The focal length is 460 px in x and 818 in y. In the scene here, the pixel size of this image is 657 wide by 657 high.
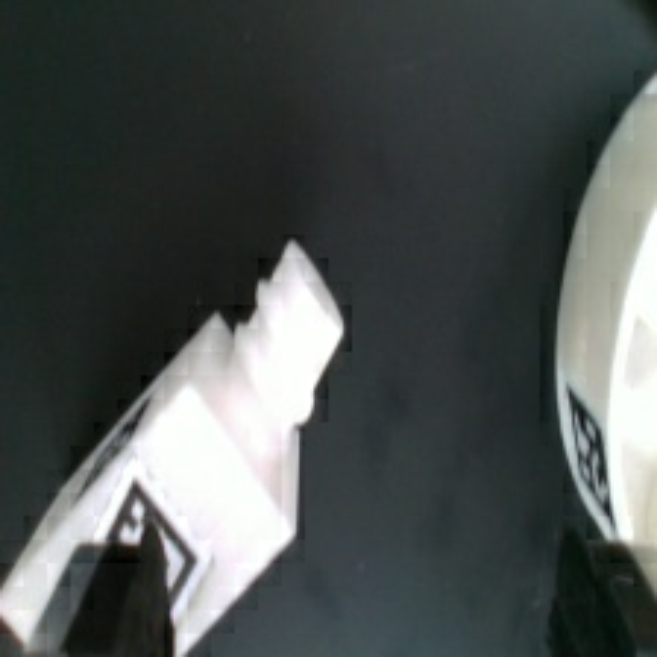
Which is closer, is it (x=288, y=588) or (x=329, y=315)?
(x=329, y=315)

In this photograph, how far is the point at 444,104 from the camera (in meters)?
0.139

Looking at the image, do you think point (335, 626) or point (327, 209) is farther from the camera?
point (335, 626)

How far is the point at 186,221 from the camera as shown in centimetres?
14.1

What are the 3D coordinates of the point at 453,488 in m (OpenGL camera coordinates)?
(0.041, -0.032, -0.160)

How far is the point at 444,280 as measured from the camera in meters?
0.148

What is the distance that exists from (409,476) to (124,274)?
0.099 m

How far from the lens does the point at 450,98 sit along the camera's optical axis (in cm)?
13.9

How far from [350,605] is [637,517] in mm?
96

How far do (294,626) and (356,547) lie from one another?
0.092 ft

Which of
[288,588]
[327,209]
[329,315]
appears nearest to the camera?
[329,315]

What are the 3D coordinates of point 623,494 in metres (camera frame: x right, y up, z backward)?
(0.081, -0.027, -0.129)

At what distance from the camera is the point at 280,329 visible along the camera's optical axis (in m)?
0.120

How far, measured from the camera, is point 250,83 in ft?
0.446

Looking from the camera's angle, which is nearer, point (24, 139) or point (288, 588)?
point (24, 139)

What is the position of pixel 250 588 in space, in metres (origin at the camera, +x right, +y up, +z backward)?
(-0.029, -0.052, -0.163)

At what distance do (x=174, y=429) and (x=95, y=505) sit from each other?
2.4cm

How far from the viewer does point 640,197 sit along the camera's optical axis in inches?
4.81

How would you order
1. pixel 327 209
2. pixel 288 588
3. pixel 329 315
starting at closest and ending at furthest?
pixel 329 315, pixel 327 209, pixel 288 588

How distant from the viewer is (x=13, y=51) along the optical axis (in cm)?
13.2

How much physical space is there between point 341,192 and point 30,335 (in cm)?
10.0

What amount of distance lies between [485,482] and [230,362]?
0.091 metres

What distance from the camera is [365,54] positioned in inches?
5.34
